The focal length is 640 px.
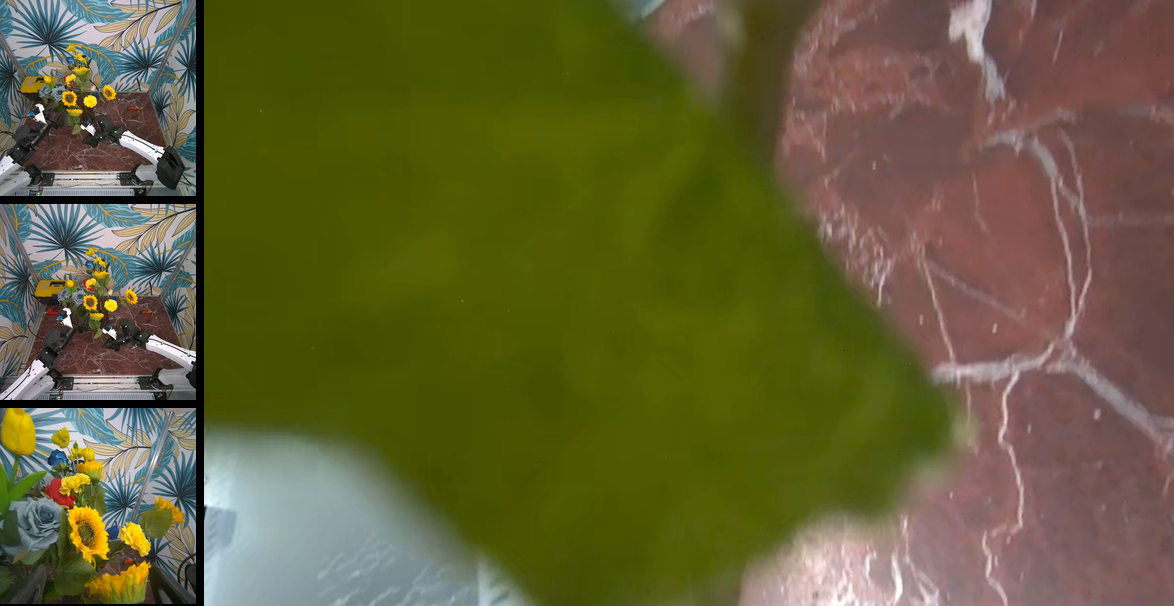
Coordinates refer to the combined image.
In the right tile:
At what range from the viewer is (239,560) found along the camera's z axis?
560mm

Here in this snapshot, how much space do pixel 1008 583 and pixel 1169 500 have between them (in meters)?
0.06

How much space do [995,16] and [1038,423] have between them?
0.21 metres

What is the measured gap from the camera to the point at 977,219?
11.91 inches

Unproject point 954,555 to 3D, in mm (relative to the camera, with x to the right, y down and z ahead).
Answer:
(105, 93, 244)

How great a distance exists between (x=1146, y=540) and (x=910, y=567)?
3.21 inches

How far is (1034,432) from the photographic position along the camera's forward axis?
0.812 feet

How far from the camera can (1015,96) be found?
31.9 cm

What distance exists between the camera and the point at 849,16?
41.1cm

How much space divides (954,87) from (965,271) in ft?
0.34

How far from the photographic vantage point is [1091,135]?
288mm

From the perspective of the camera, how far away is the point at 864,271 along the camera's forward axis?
32.6 centimetres

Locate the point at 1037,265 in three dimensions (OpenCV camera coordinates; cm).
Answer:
(15.0, -1.4, 27.7)

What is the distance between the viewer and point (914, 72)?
0.36 meters

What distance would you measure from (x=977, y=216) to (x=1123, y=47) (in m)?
0.09

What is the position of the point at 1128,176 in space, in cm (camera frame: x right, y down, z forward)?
(18.3, -4.7, 27.1)

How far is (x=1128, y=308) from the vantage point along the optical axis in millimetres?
248
